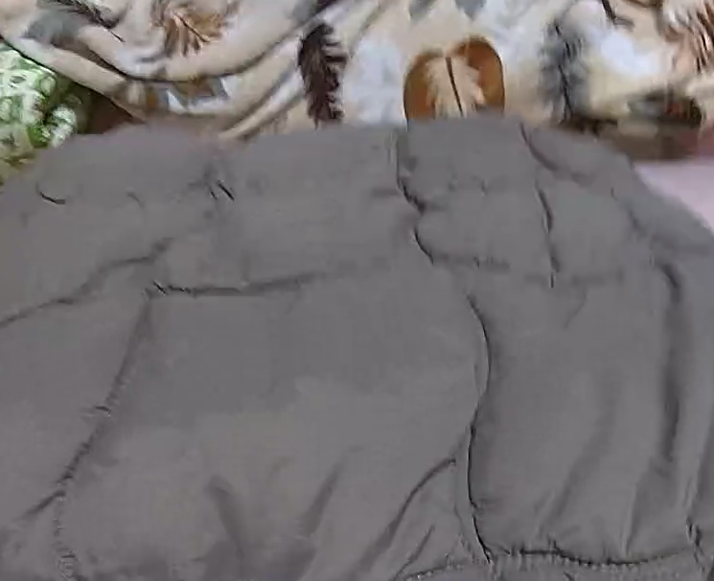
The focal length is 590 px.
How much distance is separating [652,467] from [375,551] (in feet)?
0.215

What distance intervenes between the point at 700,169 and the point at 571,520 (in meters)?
0.615

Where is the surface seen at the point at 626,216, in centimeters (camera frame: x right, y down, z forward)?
(10.7, -3.5, 22.3)

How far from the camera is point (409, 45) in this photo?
1.996 ft

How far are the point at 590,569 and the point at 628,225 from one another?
151 mm

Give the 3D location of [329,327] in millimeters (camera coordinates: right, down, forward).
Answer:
(-7, 10, 156)

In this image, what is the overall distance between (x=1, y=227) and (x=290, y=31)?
463mm

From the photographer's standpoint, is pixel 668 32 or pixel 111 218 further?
pixel 668 32

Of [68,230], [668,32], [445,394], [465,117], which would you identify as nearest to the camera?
[445,394]

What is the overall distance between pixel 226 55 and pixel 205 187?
0.425 metres

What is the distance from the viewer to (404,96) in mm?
612

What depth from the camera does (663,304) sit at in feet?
0.541

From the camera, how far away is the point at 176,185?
0.271 metres

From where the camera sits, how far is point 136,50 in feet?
1.996

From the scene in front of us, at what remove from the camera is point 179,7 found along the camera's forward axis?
0.641 metres

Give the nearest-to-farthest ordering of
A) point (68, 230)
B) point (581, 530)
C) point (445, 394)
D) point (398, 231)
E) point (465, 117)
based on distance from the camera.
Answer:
1. point (581, 530)
2. point (445, 394)
3. point (398, 231)
4. point (68, 230)
5. point (465, 117)

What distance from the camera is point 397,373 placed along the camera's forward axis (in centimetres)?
14.3

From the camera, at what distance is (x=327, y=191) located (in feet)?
0.761

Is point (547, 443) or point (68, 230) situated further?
point (68, 230)

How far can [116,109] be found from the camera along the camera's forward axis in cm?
66.0

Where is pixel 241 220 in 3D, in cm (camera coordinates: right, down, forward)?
(-4.2, -2.6, 21.3)

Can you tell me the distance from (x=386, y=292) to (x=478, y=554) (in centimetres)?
8.0

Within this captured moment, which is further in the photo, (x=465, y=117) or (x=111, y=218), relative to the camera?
(x=465, y=117)
